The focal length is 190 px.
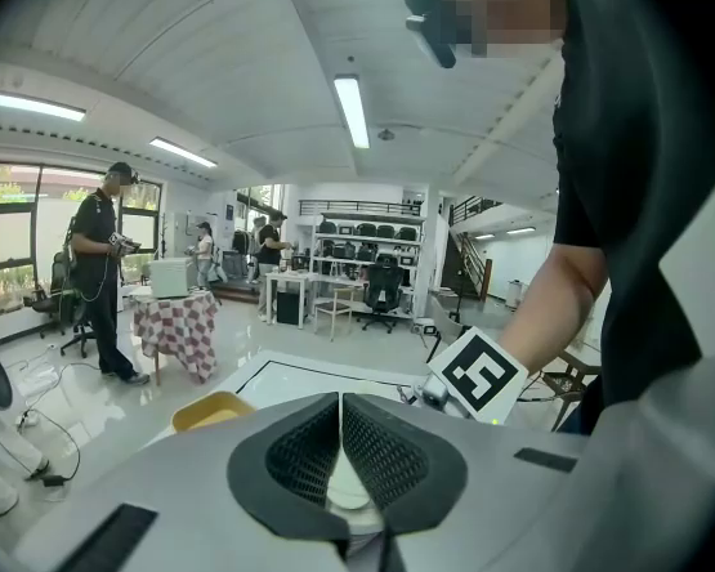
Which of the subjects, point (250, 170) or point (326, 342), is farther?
point (250, 170)

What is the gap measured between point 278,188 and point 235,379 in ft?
21.542

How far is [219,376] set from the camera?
56.81 inches

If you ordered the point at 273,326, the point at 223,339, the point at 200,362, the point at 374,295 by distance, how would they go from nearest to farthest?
the point at 200,362
the point at 223,339
the point at 273,326
the point at 374,295

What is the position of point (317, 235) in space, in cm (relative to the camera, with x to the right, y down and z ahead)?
(-75.7, -98.7, 366.2)

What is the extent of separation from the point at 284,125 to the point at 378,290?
301.7cm

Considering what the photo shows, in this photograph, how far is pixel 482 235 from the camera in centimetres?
672.6

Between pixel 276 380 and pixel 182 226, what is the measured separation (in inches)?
199.84

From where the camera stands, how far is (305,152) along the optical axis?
10.740 feet

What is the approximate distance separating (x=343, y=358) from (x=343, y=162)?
3.758m

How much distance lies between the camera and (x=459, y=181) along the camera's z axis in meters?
3.602

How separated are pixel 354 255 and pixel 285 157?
246.8 cm

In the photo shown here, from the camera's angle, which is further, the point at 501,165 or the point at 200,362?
the point at 501,165

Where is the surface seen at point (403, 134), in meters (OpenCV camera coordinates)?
(0.743, -2.339, 2.617)

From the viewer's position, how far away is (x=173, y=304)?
101.3cm

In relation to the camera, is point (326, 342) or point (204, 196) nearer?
point (326, 342)

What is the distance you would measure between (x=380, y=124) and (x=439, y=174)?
2.014m

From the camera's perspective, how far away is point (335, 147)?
10.158 ft

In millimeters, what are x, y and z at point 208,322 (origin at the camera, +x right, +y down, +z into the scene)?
(-1203, 284, 1305)

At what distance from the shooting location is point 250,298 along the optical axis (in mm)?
3815

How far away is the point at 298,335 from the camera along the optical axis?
265.8 centimetres

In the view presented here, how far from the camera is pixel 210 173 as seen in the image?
12.235 ft

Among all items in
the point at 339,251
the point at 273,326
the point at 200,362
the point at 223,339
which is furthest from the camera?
the point at 339,251
